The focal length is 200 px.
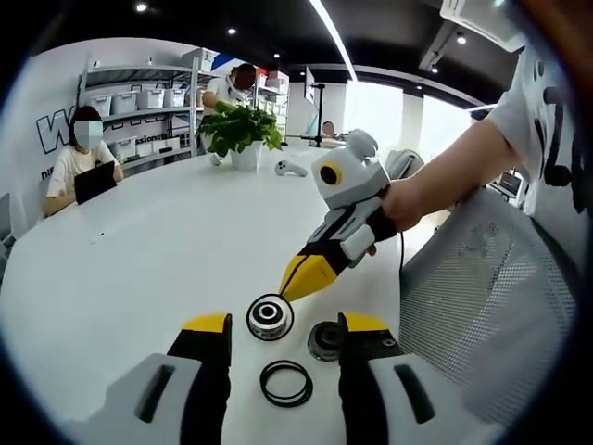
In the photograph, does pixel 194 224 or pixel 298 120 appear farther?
pixel 298 120

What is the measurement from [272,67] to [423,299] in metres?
5.25

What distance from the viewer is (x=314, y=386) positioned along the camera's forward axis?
0.446 feet

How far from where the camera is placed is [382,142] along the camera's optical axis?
4.49m

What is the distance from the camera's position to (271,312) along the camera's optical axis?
192 millimetres

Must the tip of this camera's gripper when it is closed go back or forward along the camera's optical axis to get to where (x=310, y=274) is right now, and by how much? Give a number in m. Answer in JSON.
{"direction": "forward", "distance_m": 0.046}

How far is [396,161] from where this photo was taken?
0.79 meters

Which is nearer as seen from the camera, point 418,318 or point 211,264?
point 418,318

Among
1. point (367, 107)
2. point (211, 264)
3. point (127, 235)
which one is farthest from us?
point (367, 107)

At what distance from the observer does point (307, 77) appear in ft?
5.21

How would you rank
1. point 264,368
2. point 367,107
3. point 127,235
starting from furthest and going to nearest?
point 367,107
point 127,235
point 264,368

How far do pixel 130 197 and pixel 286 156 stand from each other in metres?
0.93

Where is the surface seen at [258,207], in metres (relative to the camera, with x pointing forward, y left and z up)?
(0.477, 0.085, 0.044)

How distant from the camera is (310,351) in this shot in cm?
16.7

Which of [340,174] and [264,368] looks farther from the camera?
[340,174]

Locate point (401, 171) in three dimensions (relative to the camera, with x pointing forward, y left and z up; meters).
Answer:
(0.750, -0.483, 0.239)

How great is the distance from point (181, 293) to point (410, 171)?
89.8 centimetres

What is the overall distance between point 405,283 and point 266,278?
0.22 m

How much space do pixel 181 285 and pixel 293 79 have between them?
19.754ft

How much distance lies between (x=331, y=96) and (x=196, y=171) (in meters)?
5.25

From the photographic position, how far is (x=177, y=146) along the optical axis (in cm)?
221.2

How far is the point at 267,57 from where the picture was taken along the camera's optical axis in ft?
10.54

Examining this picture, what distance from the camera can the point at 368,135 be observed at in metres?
0.19

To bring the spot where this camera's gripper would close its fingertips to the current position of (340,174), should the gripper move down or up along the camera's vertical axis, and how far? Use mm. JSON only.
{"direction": "up", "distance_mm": 113}

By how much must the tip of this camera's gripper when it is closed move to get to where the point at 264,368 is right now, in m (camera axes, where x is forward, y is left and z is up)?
(0.033, 0.030, -0.077)

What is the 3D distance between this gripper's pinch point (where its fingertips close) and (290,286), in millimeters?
47

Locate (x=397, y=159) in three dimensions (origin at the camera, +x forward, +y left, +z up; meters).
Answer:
(0.779, -0.487, 0.301)
